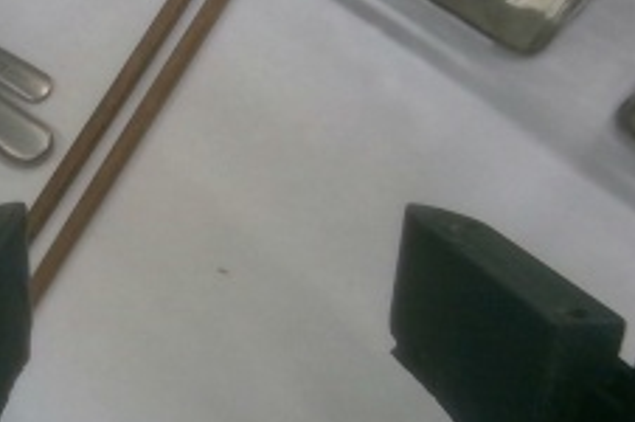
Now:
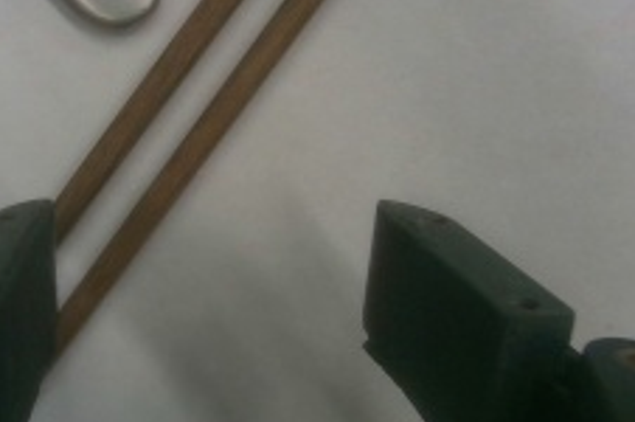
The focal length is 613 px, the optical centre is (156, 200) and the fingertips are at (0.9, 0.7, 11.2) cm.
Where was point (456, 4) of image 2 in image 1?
[223, 122]
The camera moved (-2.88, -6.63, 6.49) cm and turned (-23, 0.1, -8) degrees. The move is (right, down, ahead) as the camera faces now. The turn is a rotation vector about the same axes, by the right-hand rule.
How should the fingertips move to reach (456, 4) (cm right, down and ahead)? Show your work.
Match in image 1: (223, 122)
Lens distortion: small
Without the rotation = (223, 122) rotated by (23, -0.1, 8) degrees = (262, -144)
Parallax in x = 262 - 456 = -194 px
Pixels from centre = 262 - 156 = 106 px
Depth = (focal length * move right - pixels from centre * move ahead) / parallax = (613 * (-2.88) - 106 * 6.49) / (-194) = (-1765.44 - 687.94) / (-194) = -2453.38 / (-194) = 12.6 cm
Right of the camera = (x - centre x) * depth / focal length = (456 - 156) * 12.6 / 613 = 6.2 cm
Down from the camera = (y - centre y) * depth / focal length = (4 - 200) * 12.6 / 613 = -4.0 cm
Offset = (right, down, depth) - fingertips = (6.2, -4.0, 12.6) - (0.9, 0.7, 11.2) = (5.3, -4.7, 1.4) cm
If I closed now, would that point be between the fingertips? no
